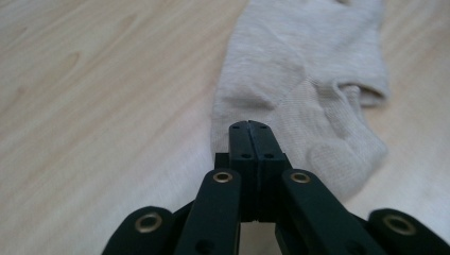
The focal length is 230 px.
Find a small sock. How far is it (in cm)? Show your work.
Pixel: (304, 70)
Edge pixels: (216, 92), (382, 101)
Size in pixels = √((382 - 216)² + (101 - 92)²) = 166 px
True size ≈ 8.4 cm
Depth = focal length · true size / size in pixels = 230 · 8.4 / 166 = 11.6 cm
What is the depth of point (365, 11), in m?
0.14
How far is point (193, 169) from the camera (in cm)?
11.5
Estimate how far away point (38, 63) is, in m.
0.16
